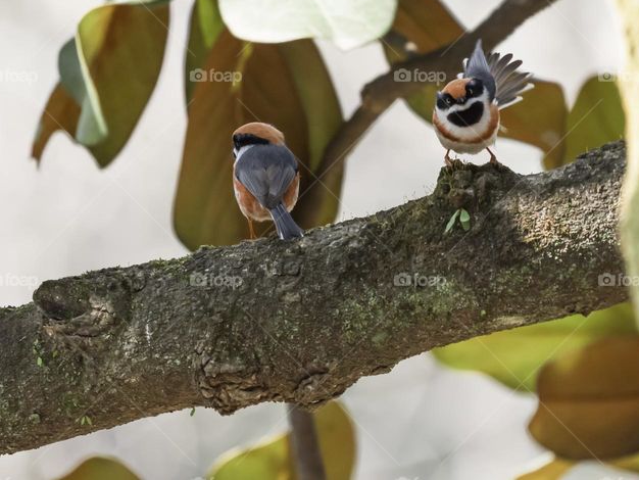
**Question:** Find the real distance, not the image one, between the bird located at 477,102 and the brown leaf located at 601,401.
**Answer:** 42.0 centimeters.

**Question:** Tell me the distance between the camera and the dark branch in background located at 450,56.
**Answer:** 113.4 centimeters.

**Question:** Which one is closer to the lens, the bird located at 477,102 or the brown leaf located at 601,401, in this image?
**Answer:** The bird.

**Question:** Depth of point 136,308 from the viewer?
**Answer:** 80.0 centimeters.

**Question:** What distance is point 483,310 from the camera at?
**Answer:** 74.5 centimeters.

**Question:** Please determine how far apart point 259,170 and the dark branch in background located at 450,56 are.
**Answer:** 29.4 centimeters.

